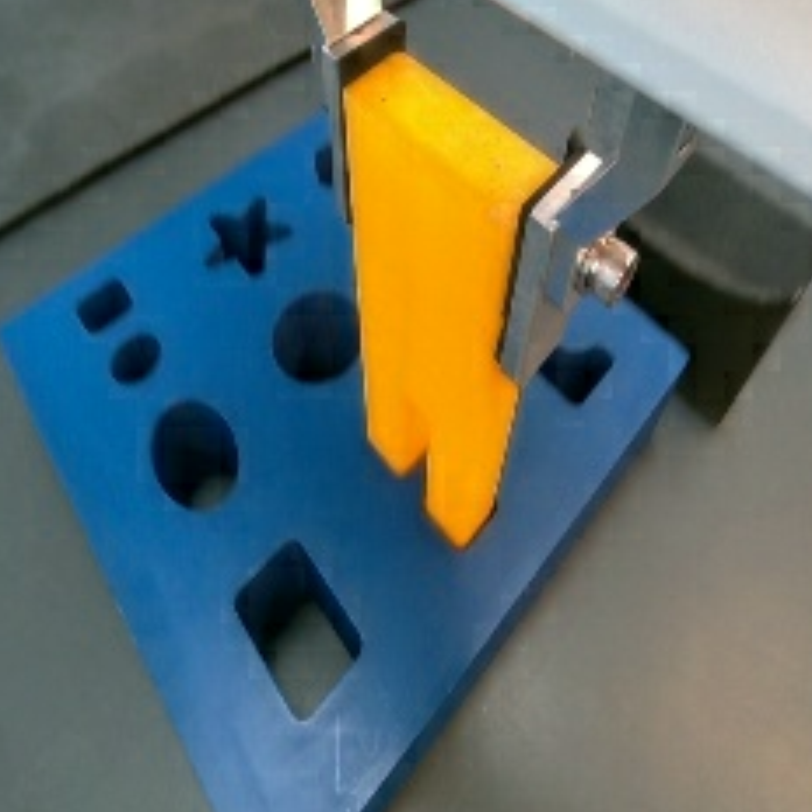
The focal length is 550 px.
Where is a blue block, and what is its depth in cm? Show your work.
Pixel: (152, 376)
Endpoints: (49, 295), (512, 621)
Span in the image = √((512 - 49)² + (621 - 295)²) = 566 px
Real span ≈ 23.6 cm
Distance = focal length × real span / span in the image = 550 × 23.6 / 566 = 22.9 cm
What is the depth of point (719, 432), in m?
0.282
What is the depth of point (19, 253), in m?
0.347
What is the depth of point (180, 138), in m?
0.404
